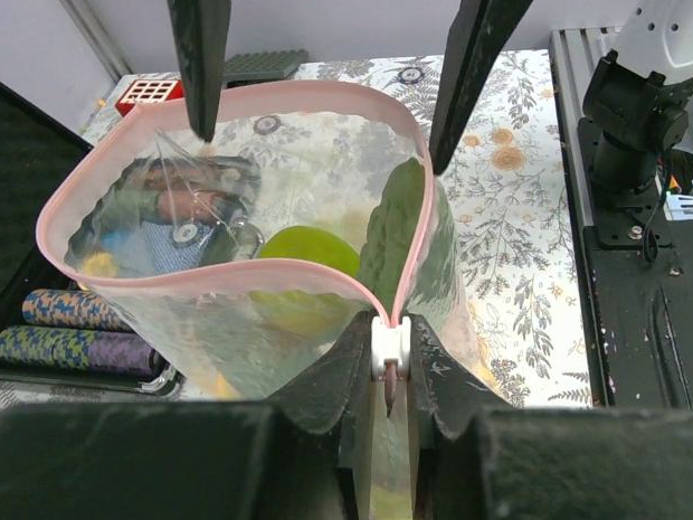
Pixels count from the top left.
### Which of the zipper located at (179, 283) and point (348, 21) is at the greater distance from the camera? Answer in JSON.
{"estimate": "point (348, 21)"}

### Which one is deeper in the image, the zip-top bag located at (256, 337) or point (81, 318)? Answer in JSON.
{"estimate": "point (81, 318)"}

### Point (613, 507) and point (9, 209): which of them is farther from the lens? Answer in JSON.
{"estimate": "point (9, 209)"}

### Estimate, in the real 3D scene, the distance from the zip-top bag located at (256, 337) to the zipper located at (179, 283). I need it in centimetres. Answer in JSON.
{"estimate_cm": 3.3}

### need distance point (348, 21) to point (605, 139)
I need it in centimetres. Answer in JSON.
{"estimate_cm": 46.3}

